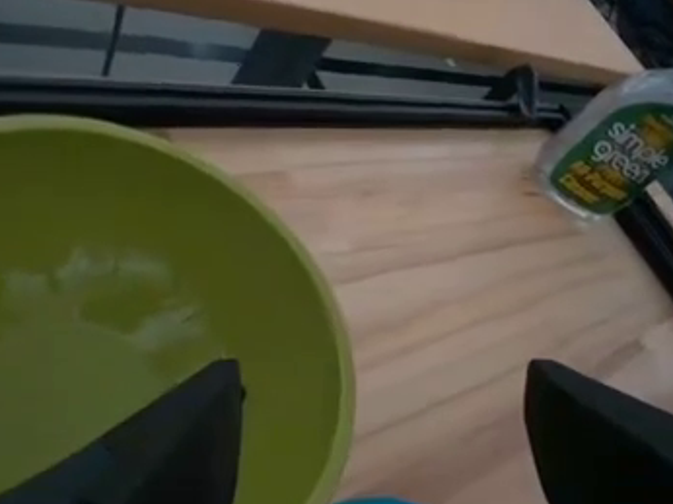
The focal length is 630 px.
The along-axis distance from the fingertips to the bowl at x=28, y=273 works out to 169 mm.
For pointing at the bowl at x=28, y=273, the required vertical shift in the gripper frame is down.
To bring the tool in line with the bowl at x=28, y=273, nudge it left.
